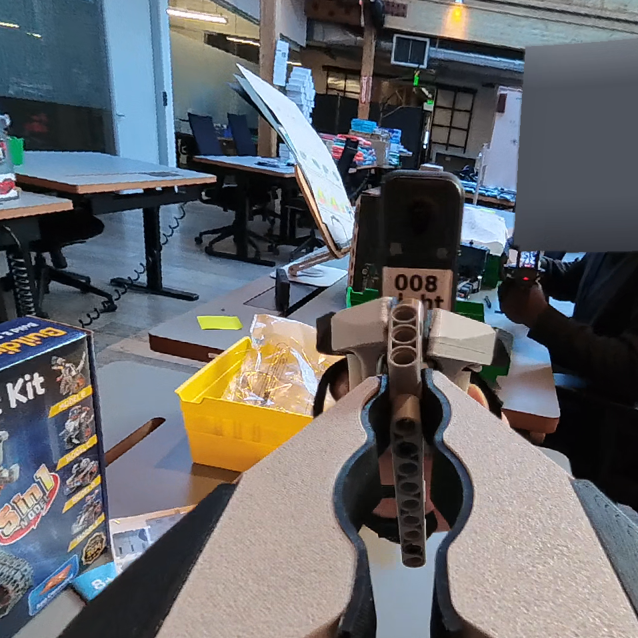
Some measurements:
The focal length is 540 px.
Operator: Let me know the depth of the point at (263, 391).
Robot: Around 710mm
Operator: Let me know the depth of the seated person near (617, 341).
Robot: Around 1018mm
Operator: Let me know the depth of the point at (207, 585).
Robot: Around 74mm
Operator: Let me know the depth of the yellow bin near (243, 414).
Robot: Around 635mm
